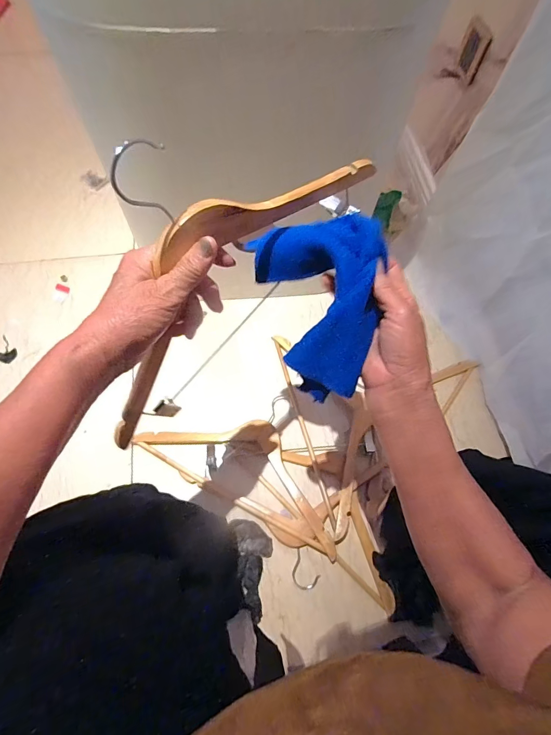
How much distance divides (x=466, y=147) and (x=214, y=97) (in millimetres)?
447

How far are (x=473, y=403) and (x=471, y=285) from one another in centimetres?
23.0

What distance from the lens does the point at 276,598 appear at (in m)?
0.58

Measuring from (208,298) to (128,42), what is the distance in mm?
333

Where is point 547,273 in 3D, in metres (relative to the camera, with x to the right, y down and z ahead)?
(0.415, -0.143, 0.543)

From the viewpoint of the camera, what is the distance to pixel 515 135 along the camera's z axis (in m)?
0.55

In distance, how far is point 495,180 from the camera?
0.59 meters

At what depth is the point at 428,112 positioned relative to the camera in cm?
75.7

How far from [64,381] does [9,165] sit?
0.92 m

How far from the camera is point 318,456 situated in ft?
2.20

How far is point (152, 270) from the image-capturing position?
0.879ft

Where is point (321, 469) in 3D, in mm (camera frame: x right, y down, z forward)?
(85, 189, 660)

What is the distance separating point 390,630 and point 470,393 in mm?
445

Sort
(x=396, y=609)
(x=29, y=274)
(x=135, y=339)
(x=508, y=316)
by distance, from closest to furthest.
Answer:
1. (x=135, y=339)
2. (x=396, y=609)
3. (x=508, y=316)
4. (x=29, y=274)

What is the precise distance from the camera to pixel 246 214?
29.6 cm

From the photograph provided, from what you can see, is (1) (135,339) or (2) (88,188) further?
(2) (88,188)

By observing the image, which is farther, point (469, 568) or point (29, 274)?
point (29, 274)

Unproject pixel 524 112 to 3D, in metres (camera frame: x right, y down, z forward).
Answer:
(0.366, -0.375, 0.522)

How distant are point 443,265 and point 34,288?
862mm

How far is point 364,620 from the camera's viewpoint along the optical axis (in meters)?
0.57

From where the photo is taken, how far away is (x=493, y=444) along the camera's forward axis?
681 mm

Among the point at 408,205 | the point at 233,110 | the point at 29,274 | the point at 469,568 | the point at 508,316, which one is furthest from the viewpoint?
the point at 408,205

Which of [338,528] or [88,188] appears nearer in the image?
[338,528]
